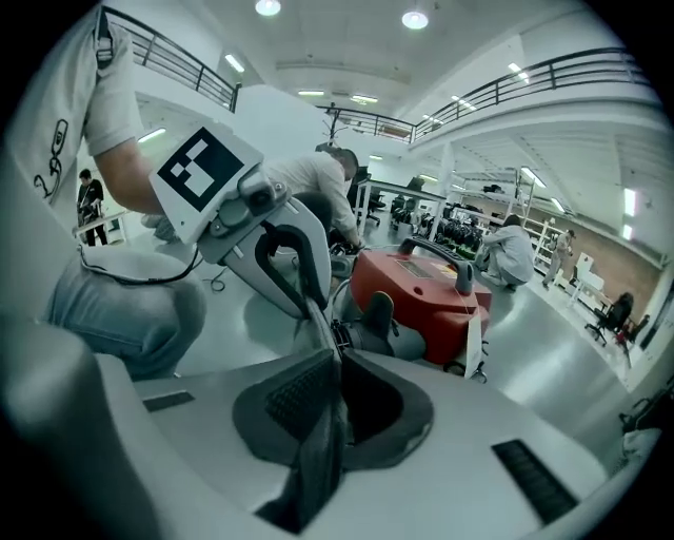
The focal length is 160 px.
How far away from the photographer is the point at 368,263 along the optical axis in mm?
220

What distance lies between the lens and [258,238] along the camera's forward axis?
0.14 meters

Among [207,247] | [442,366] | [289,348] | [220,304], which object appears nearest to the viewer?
[207,247]

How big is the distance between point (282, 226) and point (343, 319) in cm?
17.7

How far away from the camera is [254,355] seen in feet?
1.63

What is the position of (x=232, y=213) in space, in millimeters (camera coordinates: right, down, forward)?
(-94, -51, 122)

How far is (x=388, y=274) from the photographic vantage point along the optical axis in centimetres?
18.8

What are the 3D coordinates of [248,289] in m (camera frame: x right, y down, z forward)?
(-0.498, 0.105, 0.811)

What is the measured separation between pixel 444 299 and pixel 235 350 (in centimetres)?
66.1

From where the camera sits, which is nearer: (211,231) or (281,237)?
(211,231)

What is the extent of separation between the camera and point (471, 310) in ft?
0.54

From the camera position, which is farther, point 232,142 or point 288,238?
point 288,238

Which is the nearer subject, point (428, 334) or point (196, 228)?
point (196, 228)

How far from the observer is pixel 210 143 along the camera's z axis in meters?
0.09

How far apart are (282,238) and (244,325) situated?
61.3 centimetres

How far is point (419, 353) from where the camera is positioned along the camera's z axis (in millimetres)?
161

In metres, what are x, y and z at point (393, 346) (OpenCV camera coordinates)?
(0.057, 0.078, 0.150)

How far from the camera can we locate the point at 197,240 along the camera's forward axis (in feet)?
0.40

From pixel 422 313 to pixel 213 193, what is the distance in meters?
0.23

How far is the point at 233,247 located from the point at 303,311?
0.304 ft

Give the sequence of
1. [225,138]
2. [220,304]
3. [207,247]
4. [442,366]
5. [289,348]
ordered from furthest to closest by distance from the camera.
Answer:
[220,304] > [289,348] > [442,366] > [207,247] > [225,138]

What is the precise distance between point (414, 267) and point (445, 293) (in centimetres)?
6.7

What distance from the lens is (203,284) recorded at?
788 millimetres
